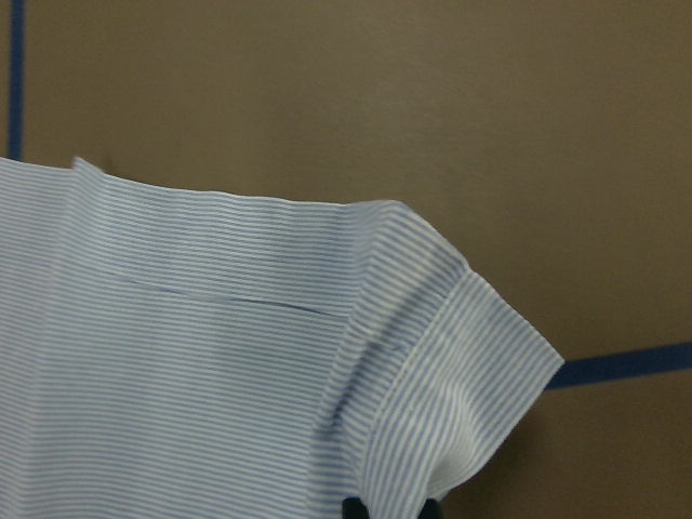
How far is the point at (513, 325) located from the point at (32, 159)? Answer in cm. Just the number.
26

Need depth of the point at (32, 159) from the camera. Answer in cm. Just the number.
27

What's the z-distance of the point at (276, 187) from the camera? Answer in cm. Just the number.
24

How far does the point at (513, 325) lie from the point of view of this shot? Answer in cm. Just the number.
19

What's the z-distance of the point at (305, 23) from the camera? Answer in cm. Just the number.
26

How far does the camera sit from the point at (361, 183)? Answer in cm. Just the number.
24

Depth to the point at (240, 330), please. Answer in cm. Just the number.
23

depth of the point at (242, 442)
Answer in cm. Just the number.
22

